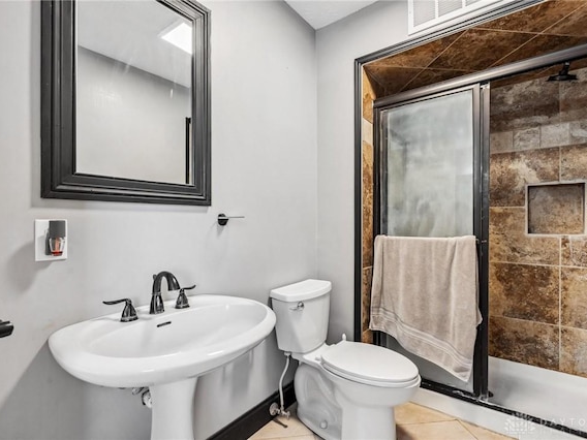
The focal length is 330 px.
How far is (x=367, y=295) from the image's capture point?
2.05m

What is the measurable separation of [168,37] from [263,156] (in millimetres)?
687

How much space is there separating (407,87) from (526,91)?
2.79ft

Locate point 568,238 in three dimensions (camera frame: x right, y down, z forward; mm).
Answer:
(1837, 121, 2206)

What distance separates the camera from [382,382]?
1379mm

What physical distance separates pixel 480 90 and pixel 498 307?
1.59 m

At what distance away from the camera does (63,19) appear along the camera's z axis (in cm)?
100

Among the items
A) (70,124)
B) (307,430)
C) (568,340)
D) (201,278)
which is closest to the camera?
(70,124)

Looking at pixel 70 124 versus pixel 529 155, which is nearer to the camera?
pixel 70 124

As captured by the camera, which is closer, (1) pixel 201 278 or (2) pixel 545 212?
(1) pixel 201 278

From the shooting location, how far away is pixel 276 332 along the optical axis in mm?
1777

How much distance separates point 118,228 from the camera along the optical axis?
3.74ft

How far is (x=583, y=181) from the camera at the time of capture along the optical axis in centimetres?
215

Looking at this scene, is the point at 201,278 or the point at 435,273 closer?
the point at 201,278

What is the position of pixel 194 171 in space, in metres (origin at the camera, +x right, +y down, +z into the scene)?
(-0.43, -0.21, 1.40)

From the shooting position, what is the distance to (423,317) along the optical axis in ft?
6.13

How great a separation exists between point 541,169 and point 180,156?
2391 millimetres

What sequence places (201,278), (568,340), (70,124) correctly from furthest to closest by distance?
(568,340) → (201,278) → (70,124)

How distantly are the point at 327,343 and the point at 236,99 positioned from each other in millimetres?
1554

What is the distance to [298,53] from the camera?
203 centimetres

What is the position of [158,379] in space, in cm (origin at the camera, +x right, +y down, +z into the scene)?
(-33, 39, 79)

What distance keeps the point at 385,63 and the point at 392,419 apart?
193 centimetres

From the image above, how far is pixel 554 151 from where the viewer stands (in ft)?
7.40
